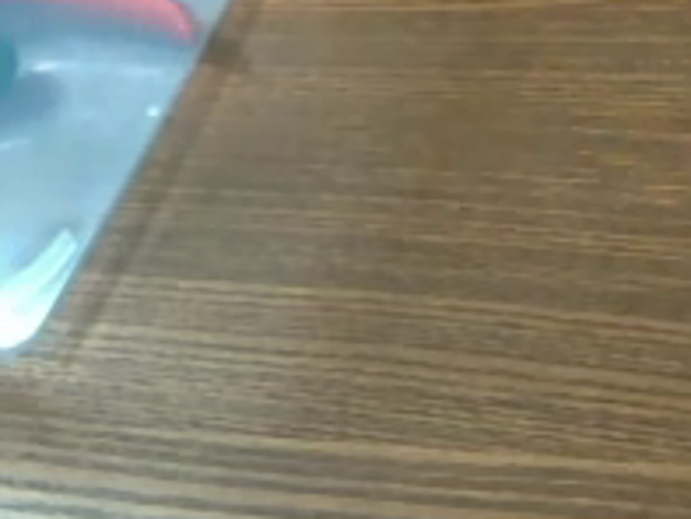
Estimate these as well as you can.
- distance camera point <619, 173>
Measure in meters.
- 0.245 m
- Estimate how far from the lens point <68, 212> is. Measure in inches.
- 10.7 in
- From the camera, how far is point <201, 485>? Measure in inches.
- 9.3 in
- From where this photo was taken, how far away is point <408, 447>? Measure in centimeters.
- 22.6 cm
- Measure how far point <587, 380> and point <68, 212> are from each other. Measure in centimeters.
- 12.5 cm
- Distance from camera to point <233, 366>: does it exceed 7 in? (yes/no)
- yes
